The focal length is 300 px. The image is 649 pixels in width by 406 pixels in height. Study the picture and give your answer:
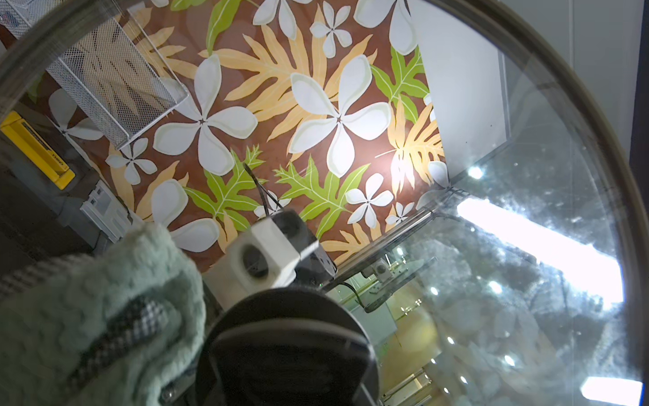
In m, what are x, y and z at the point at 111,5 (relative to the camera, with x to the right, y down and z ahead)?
(-0.079, -0.068, 0.105)

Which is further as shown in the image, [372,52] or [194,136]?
[372,52]

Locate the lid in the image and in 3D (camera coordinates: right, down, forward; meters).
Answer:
[329, 136], at (0.008, -0.151, 0.739)

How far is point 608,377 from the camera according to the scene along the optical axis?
0.157 meters

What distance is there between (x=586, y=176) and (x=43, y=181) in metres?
0.594

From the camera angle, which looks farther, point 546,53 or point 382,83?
point 382,83

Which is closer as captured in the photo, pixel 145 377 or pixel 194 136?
pixel 145 377

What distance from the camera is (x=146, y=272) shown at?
10.6 cm

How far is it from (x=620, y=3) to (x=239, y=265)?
2024 mm

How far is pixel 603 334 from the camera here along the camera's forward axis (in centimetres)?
16.8

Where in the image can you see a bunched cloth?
(74, 349)

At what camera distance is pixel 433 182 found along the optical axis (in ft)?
2.970

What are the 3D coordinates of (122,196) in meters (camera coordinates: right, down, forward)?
(-0.447, -0.014, 0.617)

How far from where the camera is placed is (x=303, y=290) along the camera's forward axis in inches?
3.26

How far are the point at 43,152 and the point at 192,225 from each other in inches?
12.23

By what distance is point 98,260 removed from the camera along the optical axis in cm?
10.3

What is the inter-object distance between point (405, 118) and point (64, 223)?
750mm

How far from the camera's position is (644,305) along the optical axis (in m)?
0.137

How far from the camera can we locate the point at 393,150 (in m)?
0.819
